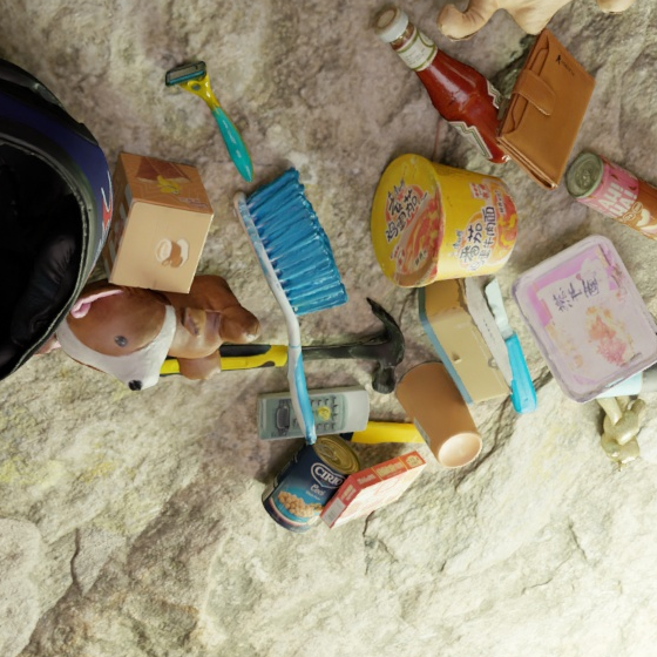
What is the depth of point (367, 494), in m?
1.34
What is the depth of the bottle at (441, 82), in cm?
108.0
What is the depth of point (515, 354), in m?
1.34
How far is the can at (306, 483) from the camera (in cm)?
132.4
